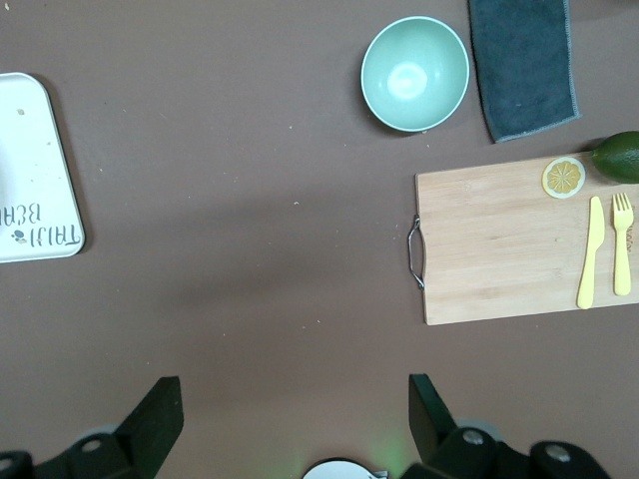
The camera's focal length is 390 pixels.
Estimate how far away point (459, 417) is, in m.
0.65
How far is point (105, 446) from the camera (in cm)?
10.3
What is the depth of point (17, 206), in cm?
57.9
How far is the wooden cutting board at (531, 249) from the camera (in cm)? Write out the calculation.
Actual size ≈ 23.5 cm
Opposite edges: (522, 160), (538, 312)
Apparent size = √((538 − 522)² + (312 − 160)²) = 153 px
Distance from the camera = focal length × actual size / apparent size = 390 × 23.5 / 153 = 59.9 cm
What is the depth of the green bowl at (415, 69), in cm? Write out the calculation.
Actual size ≈ 13.1 cm
Opposite edges: (361, 73), (468, 73)
Apparent size = 468 − 361 = 107 px
Distance from the camera = focal length × actual size / apparent size = 390 × 13.1 / 107 = 47.7 cm
